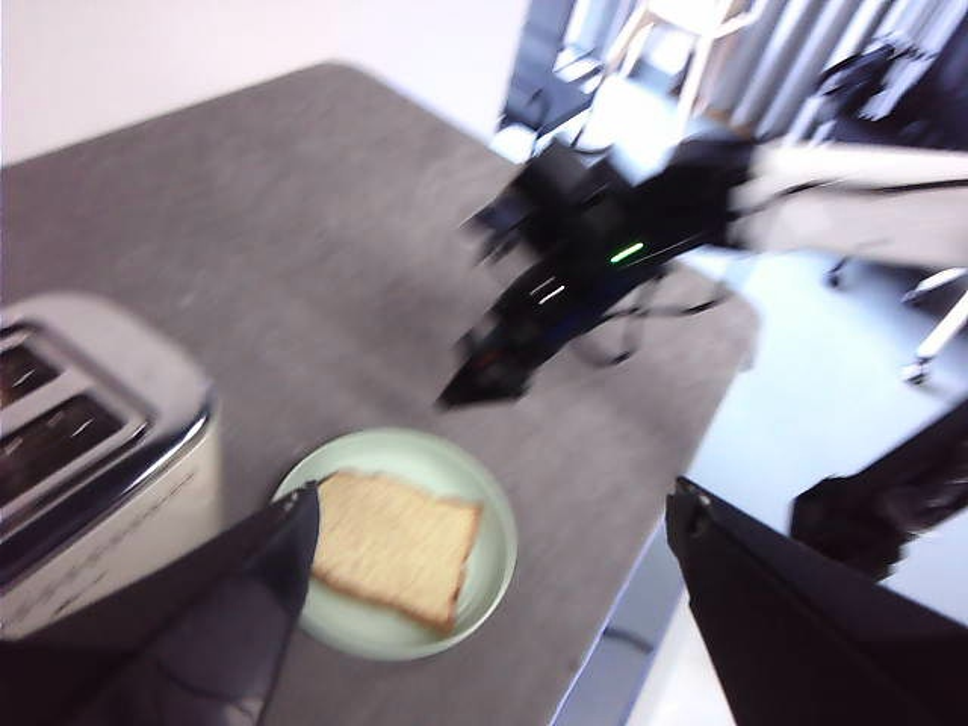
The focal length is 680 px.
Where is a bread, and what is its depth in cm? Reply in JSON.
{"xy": [395, 543], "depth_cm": 54.9}
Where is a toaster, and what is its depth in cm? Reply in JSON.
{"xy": [109, 424], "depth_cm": 38.8}
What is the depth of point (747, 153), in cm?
39.7
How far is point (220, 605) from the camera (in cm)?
8.4
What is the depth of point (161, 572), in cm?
8.6
